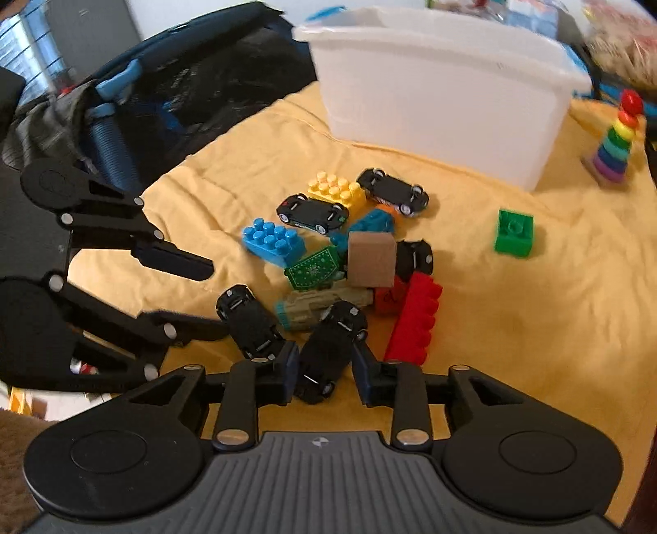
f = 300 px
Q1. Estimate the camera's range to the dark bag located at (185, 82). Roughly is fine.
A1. 30 inches.

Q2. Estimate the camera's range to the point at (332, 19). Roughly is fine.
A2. 10 inches.

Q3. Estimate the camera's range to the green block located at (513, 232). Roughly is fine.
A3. 8 inches.

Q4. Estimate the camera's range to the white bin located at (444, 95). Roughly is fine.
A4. 8 inches.

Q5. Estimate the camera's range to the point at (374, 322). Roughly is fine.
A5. 8 inches.

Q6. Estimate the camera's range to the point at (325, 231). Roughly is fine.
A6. 10 inches.

